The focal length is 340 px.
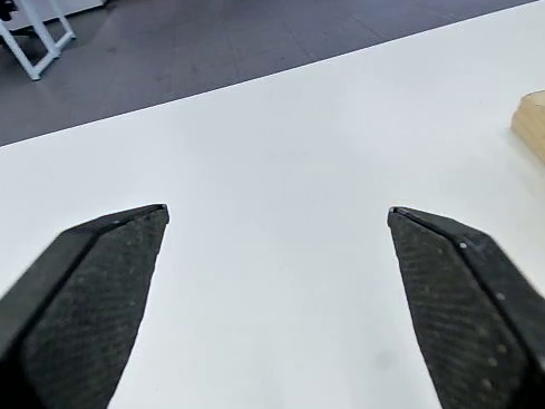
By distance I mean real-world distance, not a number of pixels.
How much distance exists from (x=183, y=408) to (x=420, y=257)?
128mm

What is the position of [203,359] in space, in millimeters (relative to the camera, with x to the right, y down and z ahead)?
(-33, 74, 164)

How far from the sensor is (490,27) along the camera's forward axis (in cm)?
33.6

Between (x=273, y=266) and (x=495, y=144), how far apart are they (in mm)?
169

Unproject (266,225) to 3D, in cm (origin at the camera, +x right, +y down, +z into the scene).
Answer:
(-0.3, 1.3, 21.5)

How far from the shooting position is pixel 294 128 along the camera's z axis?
0.940ft

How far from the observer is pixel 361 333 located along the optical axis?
0.155 meters

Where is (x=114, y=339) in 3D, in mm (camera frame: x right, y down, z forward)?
(-33, 28, 72)

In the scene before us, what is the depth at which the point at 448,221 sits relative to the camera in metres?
0.077

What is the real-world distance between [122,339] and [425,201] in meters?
0.180

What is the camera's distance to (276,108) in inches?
12.44

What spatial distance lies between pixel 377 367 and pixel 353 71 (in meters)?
0.281

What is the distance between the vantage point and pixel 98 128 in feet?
1.191

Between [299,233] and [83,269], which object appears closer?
[83,269]

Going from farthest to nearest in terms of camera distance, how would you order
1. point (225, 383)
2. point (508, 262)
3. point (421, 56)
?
point (421, 56) → point (225, 383) → point (508, 262)

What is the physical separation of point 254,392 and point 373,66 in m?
0.308

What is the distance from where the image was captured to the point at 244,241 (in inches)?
8.27

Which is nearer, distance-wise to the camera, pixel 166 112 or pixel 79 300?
pixel 79 300

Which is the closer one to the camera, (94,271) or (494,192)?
(94,271)

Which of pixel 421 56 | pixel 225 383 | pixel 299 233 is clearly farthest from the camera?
pixel 421 56

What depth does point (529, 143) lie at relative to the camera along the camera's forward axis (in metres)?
0.212

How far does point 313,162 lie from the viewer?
24.9 centimetres

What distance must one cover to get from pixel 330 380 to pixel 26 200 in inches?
11.58
